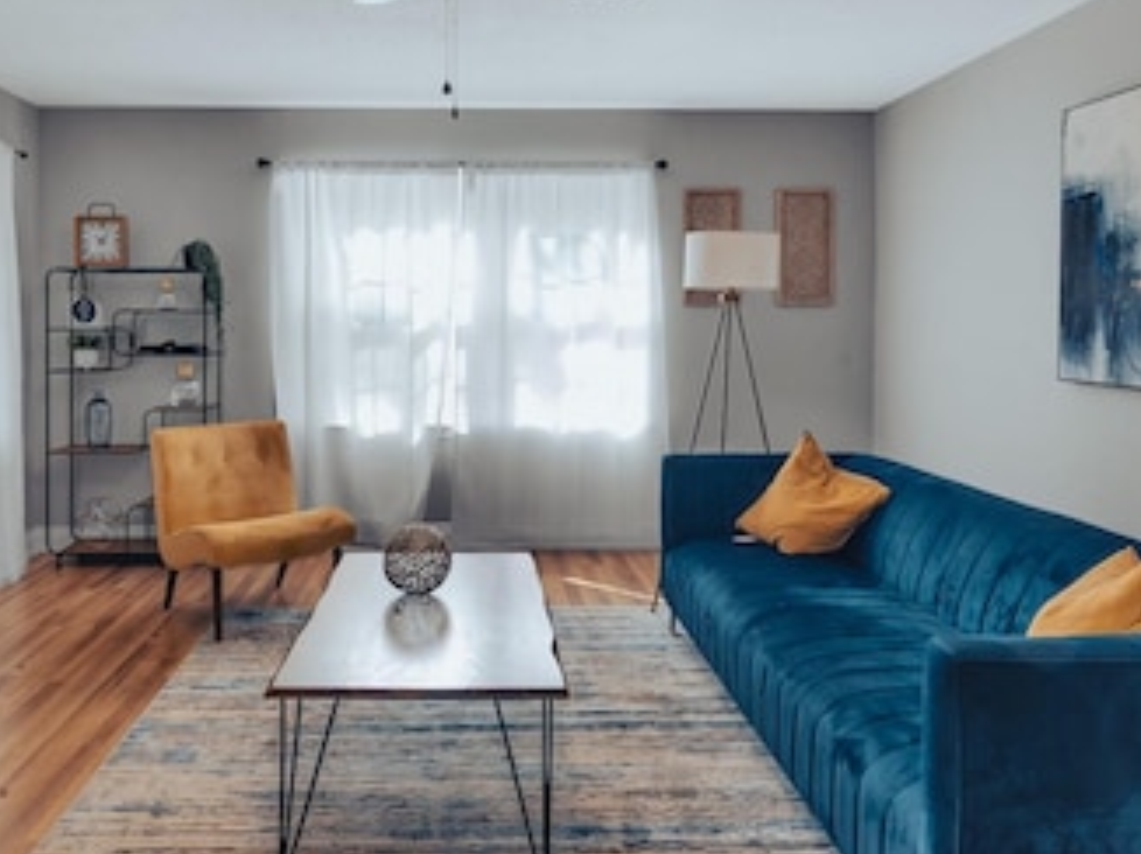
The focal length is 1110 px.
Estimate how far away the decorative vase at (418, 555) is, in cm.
324.0
